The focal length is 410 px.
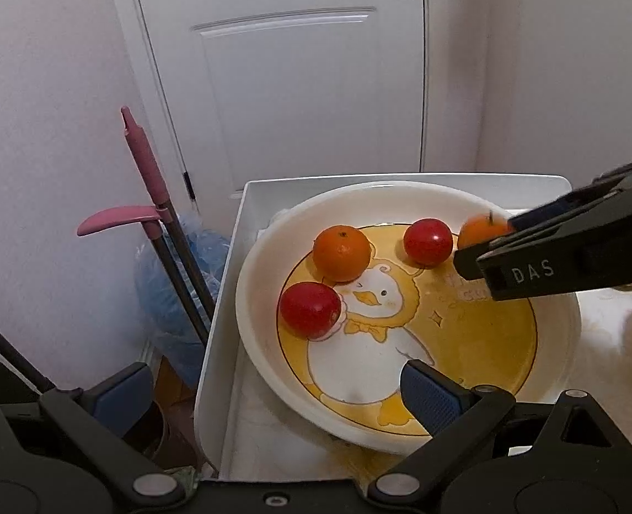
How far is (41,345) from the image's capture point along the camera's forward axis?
23.96 inches

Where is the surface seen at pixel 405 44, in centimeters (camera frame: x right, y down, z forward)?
(25.1, -57.2, 99.3)

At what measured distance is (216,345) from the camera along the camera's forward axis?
195 mm

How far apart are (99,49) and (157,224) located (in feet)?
2.256

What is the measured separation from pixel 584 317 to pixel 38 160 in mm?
826

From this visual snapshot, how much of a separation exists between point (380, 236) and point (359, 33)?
2.939ft

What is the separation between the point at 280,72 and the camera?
3.446 ft

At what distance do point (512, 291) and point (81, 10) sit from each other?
101.7 centimetres

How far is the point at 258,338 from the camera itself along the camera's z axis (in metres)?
0.203

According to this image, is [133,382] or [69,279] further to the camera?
[69,279]

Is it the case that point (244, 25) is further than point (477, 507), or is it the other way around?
point (244, 25)

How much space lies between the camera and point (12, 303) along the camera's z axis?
1.774ft

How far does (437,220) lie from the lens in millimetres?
266

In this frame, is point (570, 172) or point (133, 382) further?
point (570, 172)

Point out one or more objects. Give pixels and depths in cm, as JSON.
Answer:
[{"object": "plate", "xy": [552, 354], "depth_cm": 19.4}]

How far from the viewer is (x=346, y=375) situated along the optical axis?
214 millimetres

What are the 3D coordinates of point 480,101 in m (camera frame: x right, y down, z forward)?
(0.495, -0.463, 1.098)

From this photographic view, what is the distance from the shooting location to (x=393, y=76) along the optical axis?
1057mm
